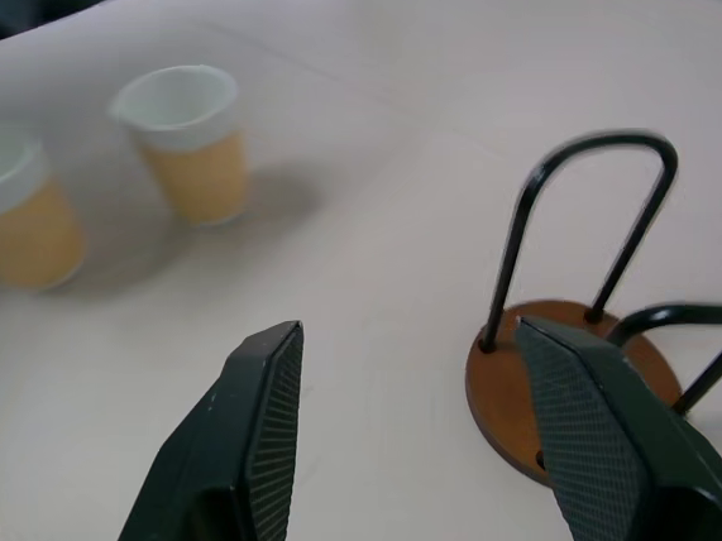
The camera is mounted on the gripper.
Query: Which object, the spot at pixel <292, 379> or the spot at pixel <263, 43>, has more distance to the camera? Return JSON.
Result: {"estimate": "spot at pixel <263, 43>"}
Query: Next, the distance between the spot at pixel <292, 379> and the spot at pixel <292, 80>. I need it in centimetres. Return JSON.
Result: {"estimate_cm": 45.4}
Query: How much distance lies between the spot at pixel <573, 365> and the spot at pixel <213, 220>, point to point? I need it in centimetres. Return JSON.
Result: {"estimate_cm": 30.6}
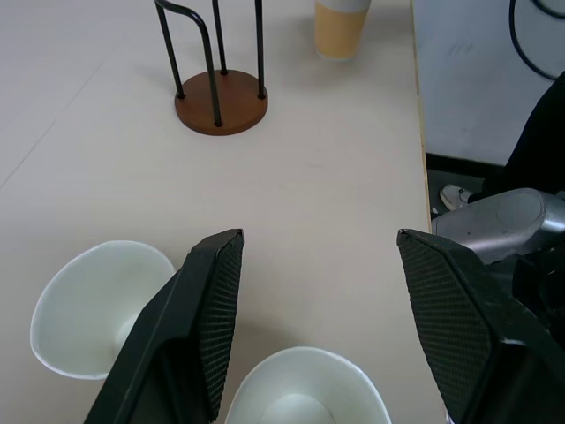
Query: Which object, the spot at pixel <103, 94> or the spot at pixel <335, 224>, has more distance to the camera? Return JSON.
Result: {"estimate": "spot at pixel <103, 94>"}
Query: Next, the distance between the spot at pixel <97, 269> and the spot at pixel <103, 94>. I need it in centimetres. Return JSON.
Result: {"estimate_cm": 28.7}
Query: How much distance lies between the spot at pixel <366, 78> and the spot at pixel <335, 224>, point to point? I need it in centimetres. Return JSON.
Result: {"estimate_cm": 21.6}
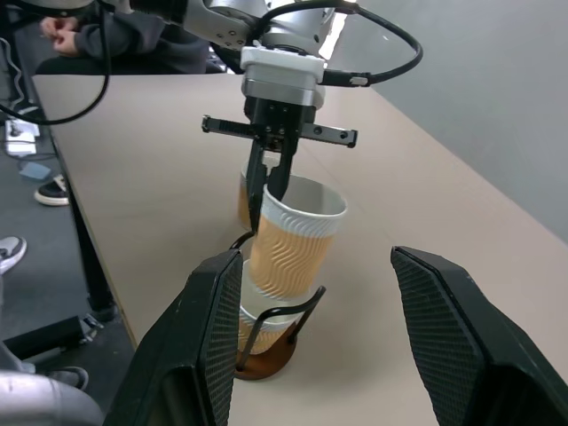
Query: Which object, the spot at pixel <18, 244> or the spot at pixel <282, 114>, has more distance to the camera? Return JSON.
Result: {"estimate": "spot at pixel <18, 244>"}
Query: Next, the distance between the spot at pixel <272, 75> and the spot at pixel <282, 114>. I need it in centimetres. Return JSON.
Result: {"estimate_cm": 3.4}
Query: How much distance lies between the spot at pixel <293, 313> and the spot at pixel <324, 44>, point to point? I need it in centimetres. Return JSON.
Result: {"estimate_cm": 22.8}
